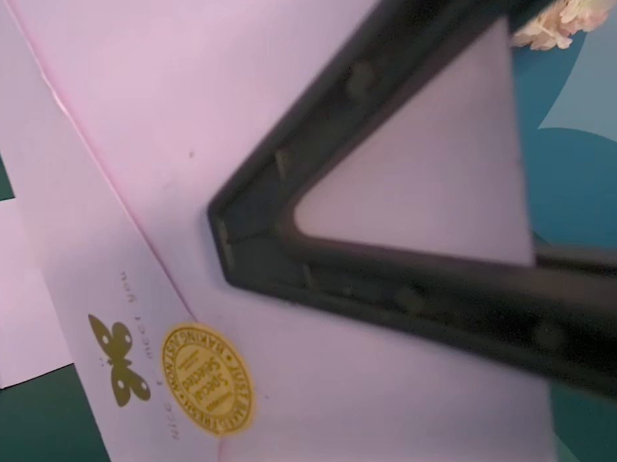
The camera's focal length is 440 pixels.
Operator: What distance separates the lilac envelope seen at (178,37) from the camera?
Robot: 3.2 inches
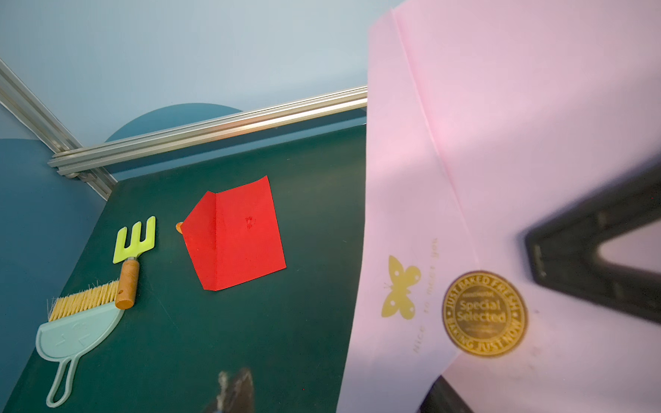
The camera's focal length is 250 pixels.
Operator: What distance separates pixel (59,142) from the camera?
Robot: 19.6 inches
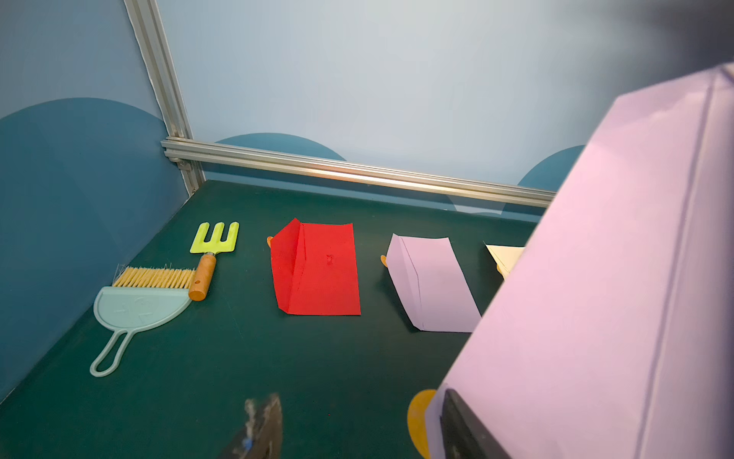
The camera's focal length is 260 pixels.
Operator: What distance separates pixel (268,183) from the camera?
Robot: 23.9 inches
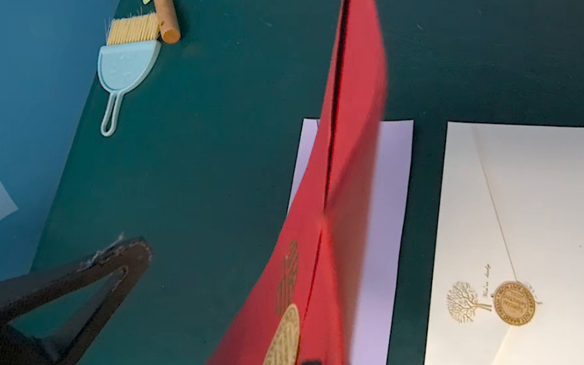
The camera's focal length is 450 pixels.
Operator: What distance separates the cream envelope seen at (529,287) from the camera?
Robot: 11.6 inches
